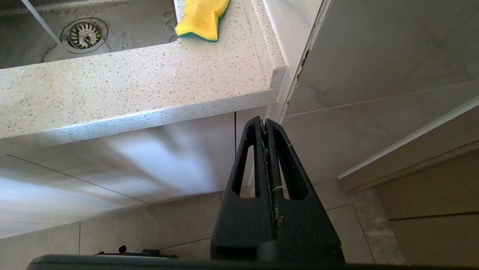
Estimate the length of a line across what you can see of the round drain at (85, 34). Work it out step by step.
Real size ≈ 12.2 cm
Endpoints: (65, 45), (106, 24)
Size in pixels = √((106 - 65)² + (45 - 24)²) = 46 px
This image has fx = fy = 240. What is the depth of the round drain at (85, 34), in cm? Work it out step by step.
Distance from the camera = focal length · real size / size in pixels = 240 · 12.2 / 46 = 63.7 cm
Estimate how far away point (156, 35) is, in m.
0.672
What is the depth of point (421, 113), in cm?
52.7
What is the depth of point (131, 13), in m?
0.702
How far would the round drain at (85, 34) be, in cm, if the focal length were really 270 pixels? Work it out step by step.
Distance from the camera = focal length · real size / size in pixels = 270 · 12.2 / 46 = 71.6 cm
